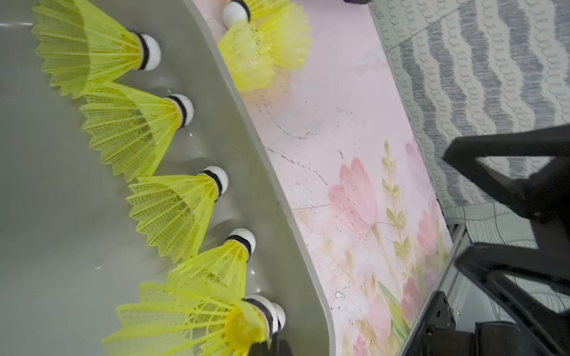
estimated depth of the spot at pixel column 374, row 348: 15.0 in
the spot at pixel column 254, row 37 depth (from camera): 10.6 in
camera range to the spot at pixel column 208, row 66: 9.1 in
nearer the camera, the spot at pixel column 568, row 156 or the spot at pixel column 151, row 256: the spot at pixel column 568, row 156
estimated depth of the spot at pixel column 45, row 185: 7.2 in
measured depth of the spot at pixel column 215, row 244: 10.1 in
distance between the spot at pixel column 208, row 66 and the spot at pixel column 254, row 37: 2.4 in
